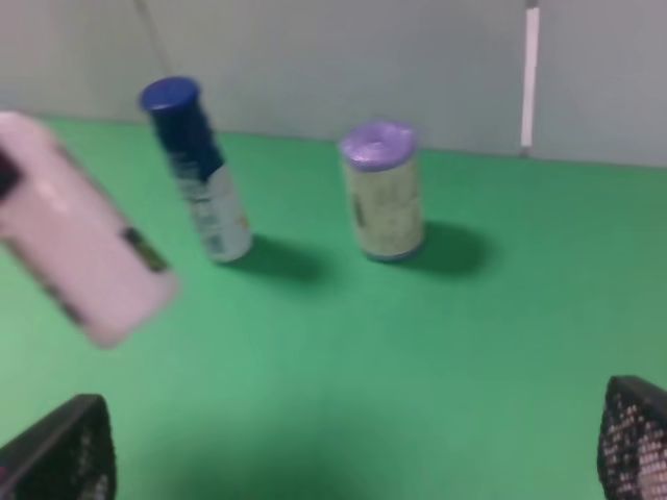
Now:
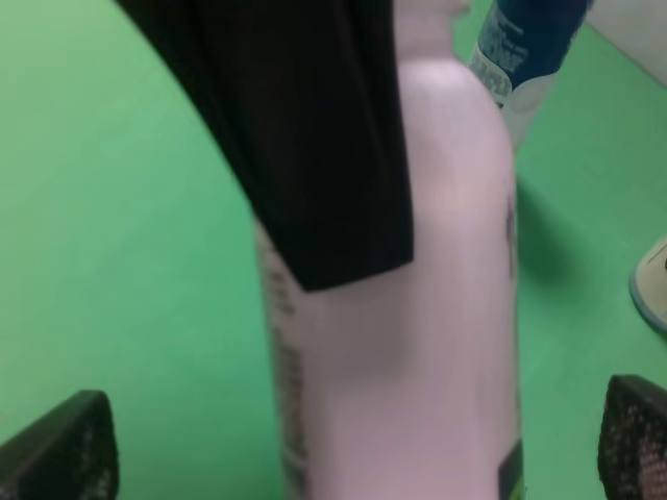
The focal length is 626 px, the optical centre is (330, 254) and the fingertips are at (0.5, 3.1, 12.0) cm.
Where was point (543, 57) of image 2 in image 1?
[207, 159]
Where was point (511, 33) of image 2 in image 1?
[180, 158]
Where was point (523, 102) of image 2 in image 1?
[221, 189]
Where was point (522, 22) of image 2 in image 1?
[180, 149]
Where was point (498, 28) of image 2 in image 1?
[174, 160]
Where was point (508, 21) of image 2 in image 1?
[173, 154]
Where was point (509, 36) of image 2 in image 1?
[180, 160]
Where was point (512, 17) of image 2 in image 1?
[173, 150]
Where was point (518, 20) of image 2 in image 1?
[177, 149]
